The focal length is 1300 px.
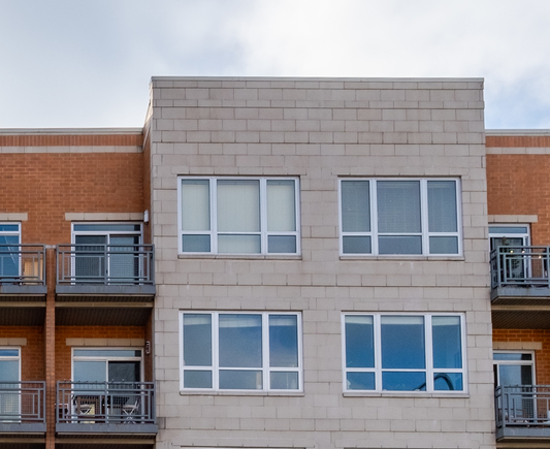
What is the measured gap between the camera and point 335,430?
92.1 feet

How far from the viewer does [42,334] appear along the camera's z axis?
97.4 feet

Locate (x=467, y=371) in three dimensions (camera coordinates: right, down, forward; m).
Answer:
(4.18, 3.20, 28.70)

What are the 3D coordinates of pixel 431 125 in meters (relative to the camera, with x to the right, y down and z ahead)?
(3.48, -2.21, 29.65)

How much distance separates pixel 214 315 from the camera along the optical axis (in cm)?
2840

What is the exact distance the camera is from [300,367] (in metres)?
28.3

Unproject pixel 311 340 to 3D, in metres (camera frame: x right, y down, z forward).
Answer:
(0.78, 2.53, 28.46)

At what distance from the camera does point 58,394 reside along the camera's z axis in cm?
2842

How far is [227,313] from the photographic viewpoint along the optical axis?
28446mm

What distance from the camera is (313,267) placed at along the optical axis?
28.7m

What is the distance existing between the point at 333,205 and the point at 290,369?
376cm

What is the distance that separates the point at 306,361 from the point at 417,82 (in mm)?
6824

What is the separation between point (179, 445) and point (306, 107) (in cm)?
806

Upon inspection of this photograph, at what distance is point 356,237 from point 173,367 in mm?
5026

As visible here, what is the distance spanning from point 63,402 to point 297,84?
8.86m

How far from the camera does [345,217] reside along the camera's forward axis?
96.1 ft

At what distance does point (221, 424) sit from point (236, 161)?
5.86 metres

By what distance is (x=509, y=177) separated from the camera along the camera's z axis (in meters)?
31.5
